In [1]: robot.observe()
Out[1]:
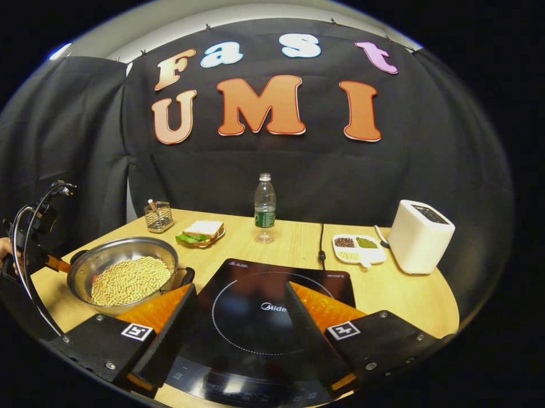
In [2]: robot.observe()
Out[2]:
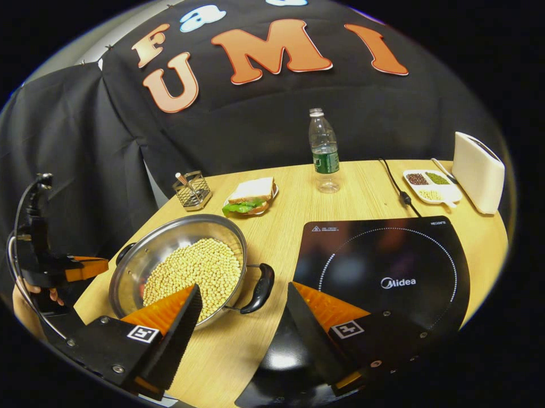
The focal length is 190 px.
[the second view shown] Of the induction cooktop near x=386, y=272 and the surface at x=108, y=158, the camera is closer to the induction cooktop near x=386, y=272.
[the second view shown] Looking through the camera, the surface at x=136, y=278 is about 10.1 inches away.
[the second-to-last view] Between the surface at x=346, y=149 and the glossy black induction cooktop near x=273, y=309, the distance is 24.5 inches.
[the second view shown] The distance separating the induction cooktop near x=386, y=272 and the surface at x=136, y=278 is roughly 16.5 inches.
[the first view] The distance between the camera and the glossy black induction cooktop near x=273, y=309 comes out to 9.3 inches.
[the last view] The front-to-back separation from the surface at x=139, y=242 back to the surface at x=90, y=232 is 8.7 inches.
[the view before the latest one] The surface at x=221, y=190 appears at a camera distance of 30.3 inches.
